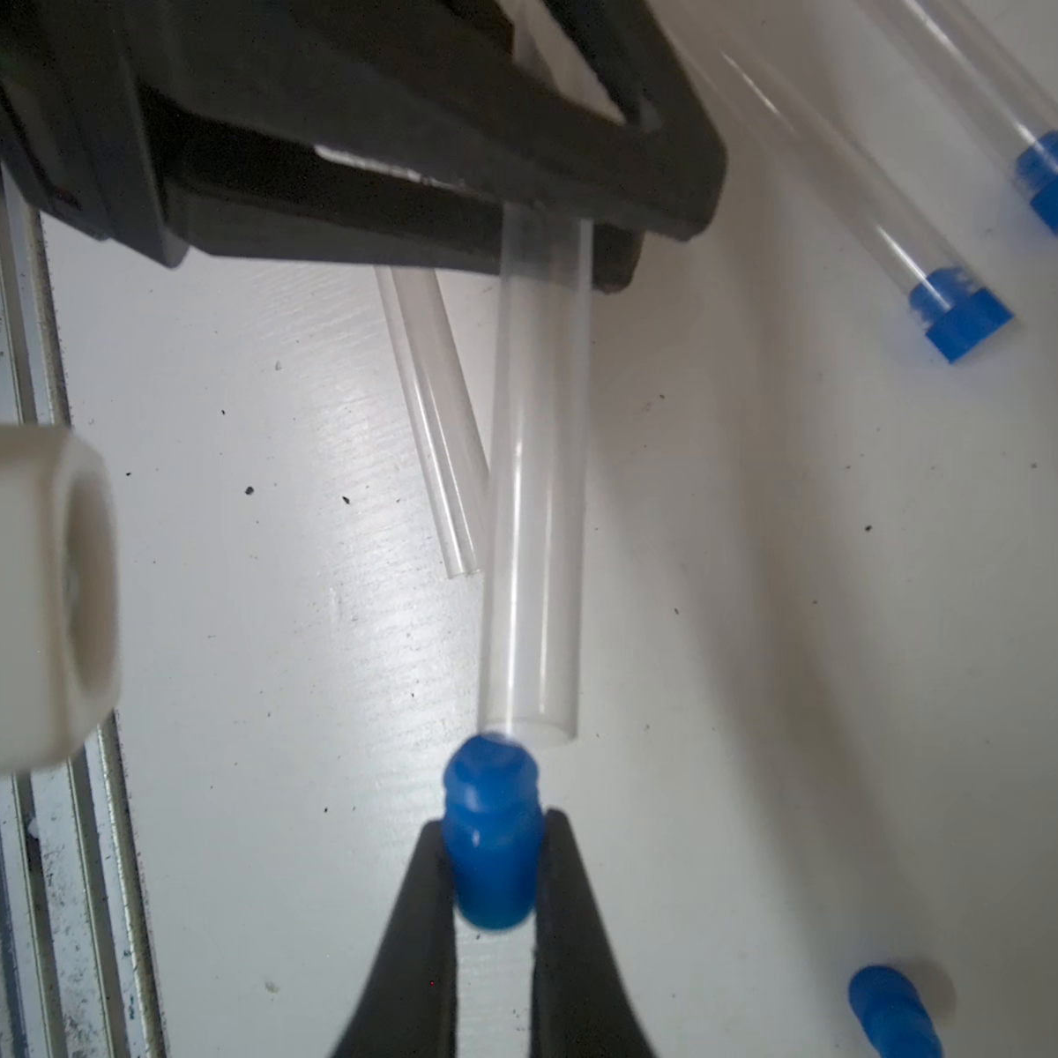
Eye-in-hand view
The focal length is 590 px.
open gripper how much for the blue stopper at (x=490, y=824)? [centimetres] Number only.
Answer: 1.4
